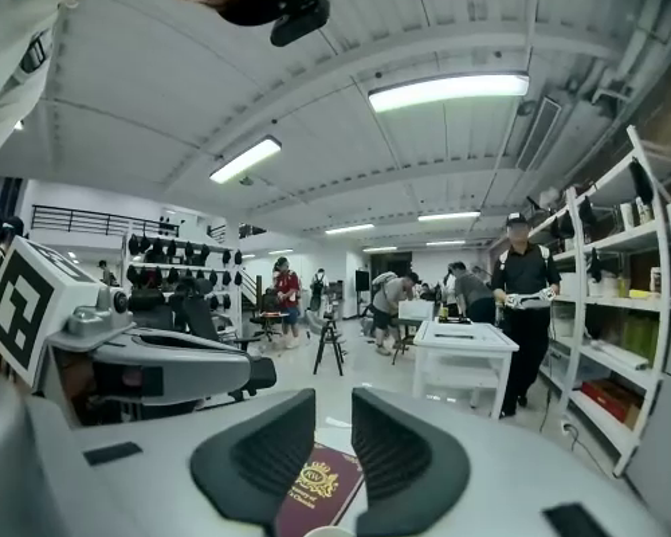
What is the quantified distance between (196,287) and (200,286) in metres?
0.044

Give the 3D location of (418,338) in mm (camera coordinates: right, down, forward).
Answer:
(500, 415, 1122)

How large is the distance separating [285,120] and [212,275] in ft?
8.652

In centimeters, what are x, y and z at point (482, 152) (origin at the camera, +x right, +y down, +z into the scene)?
(194.9, -160.4, 223.2)

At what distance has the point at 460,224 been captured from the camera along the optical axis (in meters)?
4.368

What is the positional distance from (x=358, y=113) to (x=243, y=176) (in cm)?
208.1

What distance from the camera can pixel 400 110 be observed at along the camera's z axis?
1822 millimetres

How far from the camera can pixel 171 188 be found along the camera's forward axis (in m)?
2.705

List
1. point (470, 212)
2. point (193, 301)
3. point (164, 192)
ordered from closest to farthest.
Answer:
point (193, 301) < point (164, 192) < point (470, 212)

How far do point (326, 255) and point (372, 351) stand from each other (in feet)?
8.179

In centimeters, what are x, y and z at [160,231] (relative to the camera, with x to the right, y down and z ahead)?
(-783.8, -187.1, 745.9)

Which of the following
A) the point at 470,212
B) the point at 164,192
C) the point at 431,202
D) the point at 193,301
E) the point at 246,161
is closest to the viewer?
the point at 193,301

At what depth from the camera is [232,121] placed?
5.962ft

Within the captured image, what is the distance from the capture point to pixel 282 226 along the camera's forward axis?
4.877 m

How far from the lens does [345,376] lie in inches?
88.78

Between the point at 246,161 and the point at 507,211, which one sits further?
the point at 507,211

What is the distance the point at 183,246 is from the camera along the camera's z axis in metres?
2.782

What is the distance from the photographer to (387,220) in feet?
16.145

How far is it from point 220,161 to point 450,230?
4.845 metres

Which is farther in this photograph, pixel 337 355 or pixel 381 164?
pixel 381 164

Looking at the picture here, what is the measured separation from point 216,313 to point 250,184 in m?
2.244

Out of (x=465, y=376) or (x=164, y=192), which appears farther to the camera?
(x=164, y=192)

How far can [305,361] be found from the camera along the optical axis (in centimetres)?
273.5
